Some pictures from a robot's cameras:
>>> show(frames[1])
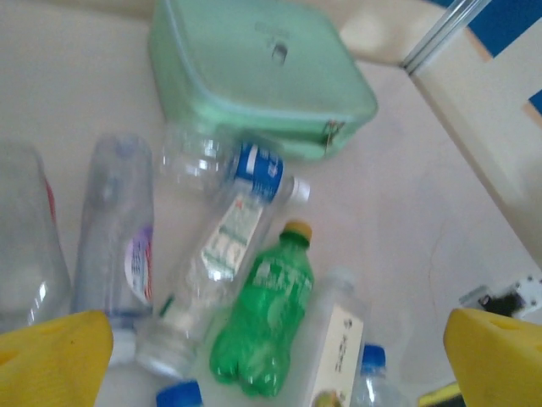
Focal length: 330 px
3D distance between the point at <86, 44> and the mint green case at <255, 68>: 0.209 meters
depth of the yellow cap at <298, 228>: 0.333 meters
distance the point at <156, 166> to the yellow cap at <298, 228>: 0.162 meters
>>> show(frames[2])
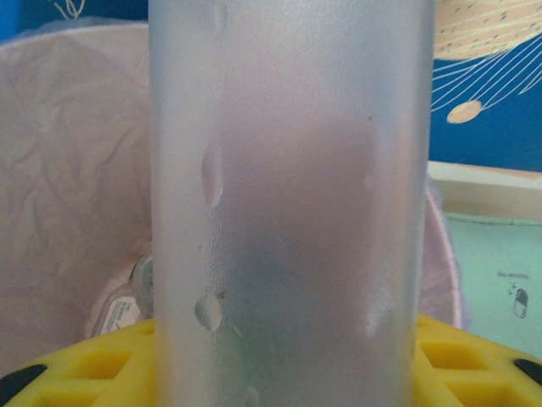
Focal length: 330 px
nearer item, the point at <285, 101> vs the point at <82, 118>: The point at <285, 101>
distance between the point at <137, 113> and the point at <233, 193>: 0.210 meters
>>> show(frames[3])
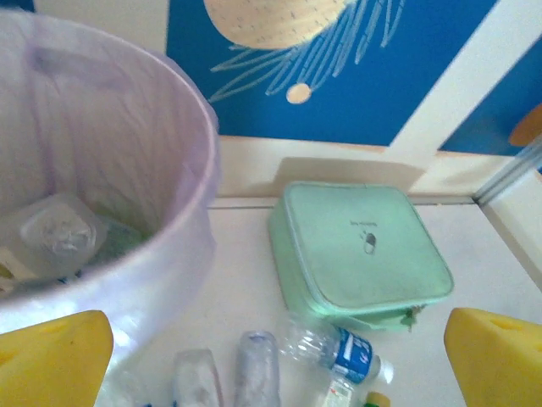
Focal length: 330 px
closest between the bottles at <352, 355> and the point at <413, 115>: The bottles at <352, 355>
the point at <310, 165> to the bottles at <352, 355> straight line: 0.330 meters
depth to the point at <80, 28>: 0.282 meters
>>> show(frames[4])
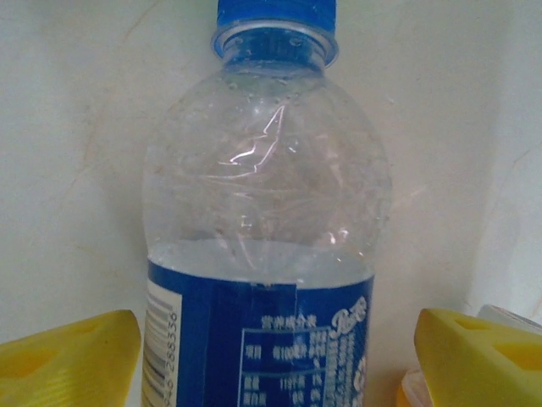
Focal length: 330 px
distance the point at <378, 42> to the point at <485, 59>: 0.047 meters
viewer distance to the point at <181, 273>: 0.062 meters
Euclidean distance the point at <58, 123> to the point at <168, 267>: 0.067 meters
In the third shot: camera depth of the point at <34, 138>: 0.345 meters
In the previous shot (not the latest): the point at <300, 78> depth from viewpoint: 0.464 meters
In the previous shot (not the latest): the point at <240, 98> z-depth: 0.465 meters
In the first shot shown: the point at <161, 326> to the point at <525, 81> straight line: 0.758 meters
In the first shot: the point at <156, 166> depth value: 0.350 meters
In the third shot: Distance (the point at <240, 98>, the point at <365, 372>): 0.402 meters
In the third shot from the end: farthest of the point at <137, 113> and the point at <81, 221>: The point at <81, 221>
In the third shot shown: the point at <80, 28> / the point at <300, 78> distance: 0.275 meters
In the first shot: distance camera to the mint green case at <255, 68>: 0.361 meters
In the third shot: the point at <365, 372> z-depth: 0.424 meters
